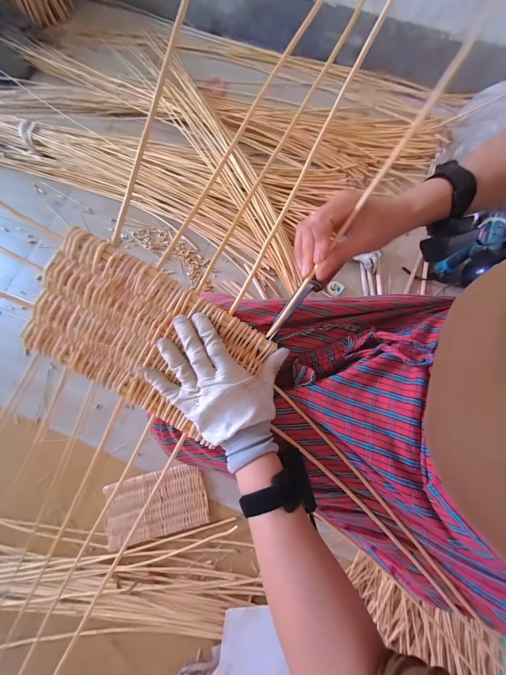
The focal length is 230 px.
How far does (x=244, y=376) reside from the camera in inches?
11.42

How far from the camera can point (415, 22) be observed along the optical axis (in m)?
0.878

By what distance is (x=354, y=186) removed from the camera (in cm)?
91.3

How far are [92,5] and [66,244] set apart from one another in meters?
2.422

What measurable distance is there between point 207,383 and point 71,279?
21.2 cm

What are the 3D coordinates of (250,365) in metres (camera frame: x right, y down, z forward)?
(-0.003, 0.038, 0.324)

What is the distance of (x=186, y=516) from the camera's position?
0.699 meters

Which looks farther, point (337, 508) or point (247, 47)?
point (247, 47)

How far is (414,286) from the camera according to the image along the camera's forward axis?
34.47 inches

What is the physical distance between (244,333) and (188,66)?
5.647ft

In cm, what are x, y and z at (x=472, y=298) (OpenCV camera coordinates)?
(20.0, -3.5, 21.3)

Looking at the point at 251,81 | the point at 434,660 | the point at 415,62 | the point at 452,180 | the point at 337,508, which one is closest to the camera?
the point at 452,180

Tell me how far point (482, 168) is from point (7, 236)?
61.37 inches

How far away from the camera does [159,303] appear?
0.300 m

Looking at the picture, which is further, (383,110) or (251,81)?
(251,81)

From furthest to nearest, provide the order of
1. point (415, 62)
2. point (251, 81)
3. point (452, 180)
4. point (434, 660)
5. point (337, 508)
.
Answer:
point (251, 81)
point (415, 62)
point (434, 660)
point (337, 508)
point (452, 180)

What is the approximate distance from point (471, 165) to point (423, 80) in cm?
133.9

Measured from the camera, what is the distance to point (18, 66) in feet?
4.452

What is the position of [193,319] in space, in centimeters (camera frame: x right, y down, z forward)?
(-7.4, -2.3, 29.2)

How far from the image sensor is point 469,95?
3.458ft

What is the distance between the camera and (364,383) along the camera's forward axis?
0.309m

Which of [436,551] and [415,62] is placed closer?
[436,551]

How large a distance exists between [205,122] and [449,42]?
40.69 inches
